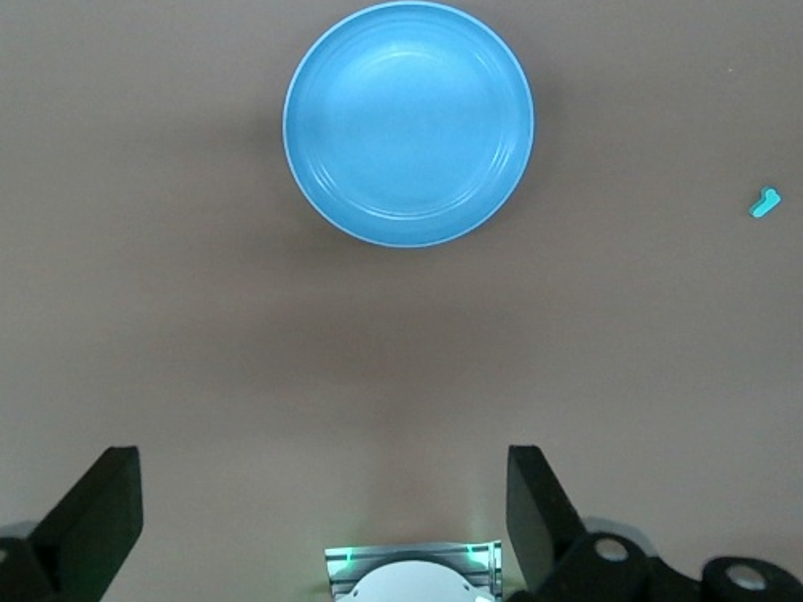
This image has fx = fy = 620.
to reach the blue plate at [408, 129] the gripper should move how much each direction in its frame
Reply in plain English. Estimate: 4.6 centimetres right, 10.9 centimetres up and 35.5 centimetres forward.
